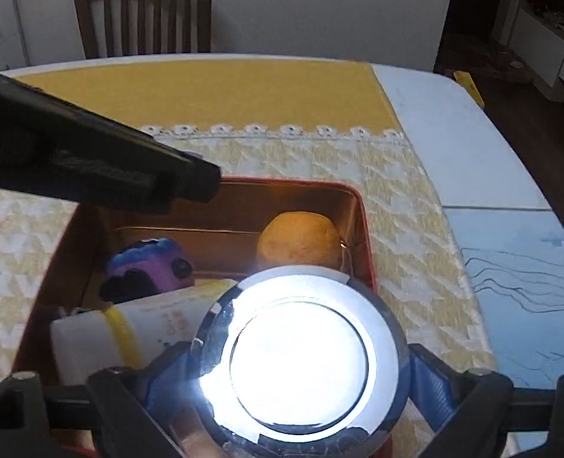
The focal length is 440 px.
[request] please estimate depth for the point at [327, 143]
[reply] Roughly 417 mm.
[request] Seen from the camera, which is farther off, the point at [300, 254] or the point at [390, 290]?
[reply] the point at [390, 290]
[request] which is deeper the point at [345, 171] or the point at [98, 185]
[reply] The point at [345, 171], it's more distant.
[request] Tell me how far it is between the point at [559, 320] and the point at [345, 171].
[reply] Roughly 225 mm in a straight line.
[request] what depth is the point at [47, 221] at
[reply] About 333 mm from the camera.
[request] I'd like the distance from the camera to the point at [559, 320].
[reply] Looks like 286 mm.
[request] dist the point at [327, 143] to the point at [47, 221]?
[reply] About 267 mm apart.
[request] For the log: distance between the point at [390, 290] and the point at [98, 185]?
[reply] ~237 mm
